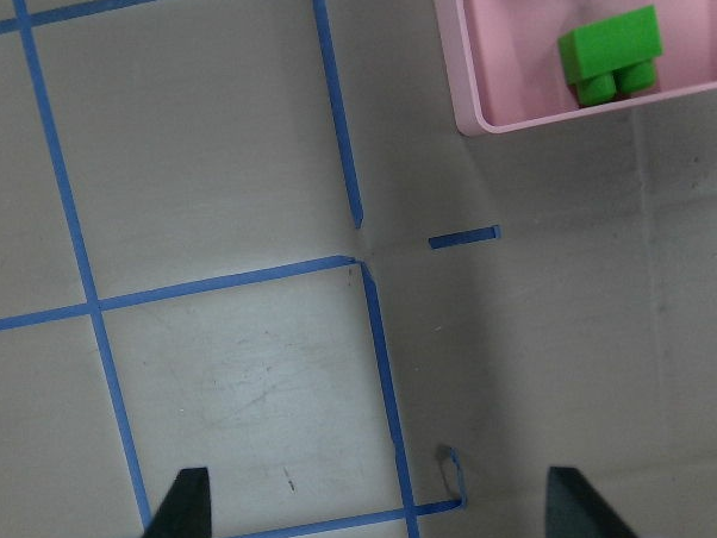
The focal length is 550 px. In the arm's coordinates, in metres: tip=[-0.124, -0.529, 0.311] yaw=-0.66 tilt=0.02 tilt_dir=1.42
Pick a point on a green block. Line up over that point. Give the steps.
Green block: at (611, 50)
Where the gripper would land: (359, 307)
Gap right in the picture ≈ 0.193 m
Gap up in the picture ≈ 0.199 m
Picture right, in the arm's axes = (cos(yaw), sin(yaw)) = (cos(-0.66), sin(-0.66)) = (0.790, -0.613)
Picture up, in the arm's axes = (-sin(yaw), cos(yaw)) = (0.613, 0.790)
Move = gap right × picture right + gap up × picture up = 0.193 × (0.790, -0.613) + 0.199 × (0.613, 0.790) = (0.274, 0.039) m
New position = tip + move = (-0.124, -0.529) + (0.274, 0.039) = (0.150, -0.490) m
Distance to move = √(0.274² + 0.039²) = 0.277 m
Lined up to begin with (within 0.02 m)? 0.277 ≥ 0.02, so no
